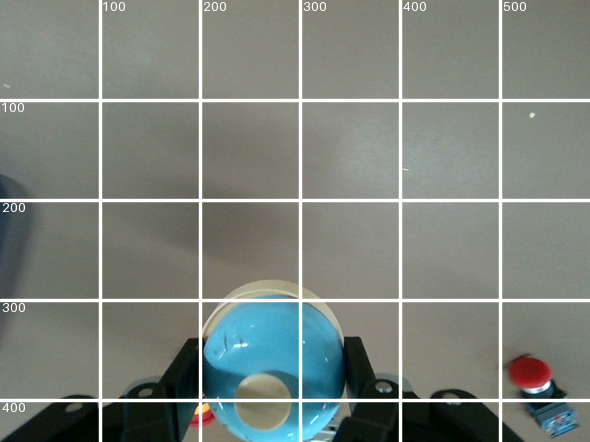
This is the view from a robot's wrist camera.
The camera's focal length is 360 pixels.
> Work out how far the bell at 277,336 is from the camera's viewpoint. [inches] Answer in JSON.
{"result_in": 5.1}
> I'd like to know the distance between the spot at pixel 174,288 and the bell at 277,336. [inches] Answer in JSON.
{"result_in": 11.4}
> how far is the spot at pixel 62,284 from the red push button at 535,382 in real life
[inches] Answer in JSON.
{"result_in": 20.2}
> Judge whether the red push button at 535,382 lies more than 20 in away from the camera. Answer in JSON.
{"result": false}
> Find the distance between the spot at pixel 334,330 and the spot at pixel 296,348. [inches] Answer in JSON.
{"result_in": 0.9}
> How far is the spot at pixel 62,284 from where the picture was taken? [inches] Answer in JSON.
{"result_in": 15.5}
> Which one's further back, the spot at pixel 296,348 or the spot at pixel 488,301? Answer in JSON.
{"result": "spot at pixel 488,301"}
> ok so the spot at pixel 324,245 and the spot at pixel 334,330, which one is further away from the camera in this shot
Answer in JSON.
{"result": "spot at pixel 324,245"}
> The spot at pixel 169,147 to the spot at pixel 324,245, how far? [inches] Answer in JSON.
{"result_in": 7.3}
